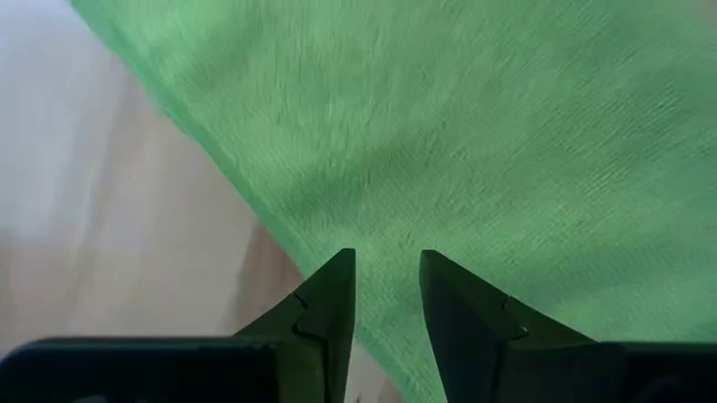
Q1. Say which is more distant from the camera: the spot at pixel x=648, y=38 or the spot at pixel x=29, y=289.
A1. spot at pixel x=29, y=289

Q2. what's the real distance the spot at pixel x=112, y=80 to the cloth at pixel x=471, y=147
Use cm. Just the number.
A2. 14.2

Q3. what is distance of the spot at pixel x=1, y=221 to the camera
Use cm. Just the number.
A3. 15.6

Q4. Report the depth value at the cloth at pixel x=471, y=147. Use cm. Just the number.
A4. 12.6

